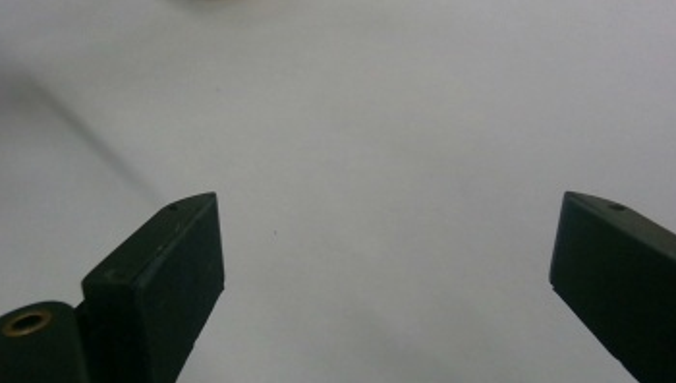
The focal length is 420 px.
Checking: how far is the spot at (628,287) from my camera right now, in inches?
3.0 inches, roughly.
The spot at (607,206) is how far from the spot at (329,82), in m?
Somewhere around 0.199 meters.
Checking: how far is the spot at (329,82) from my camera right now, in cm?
I'd estimate 26.2 centimeters.
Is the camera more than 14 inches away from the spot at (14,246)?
no
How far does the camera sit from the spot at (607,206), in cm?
Estimated at 8.7 centimeters.
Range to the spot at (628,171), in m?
It's roughly 0.200 meters from the lens.
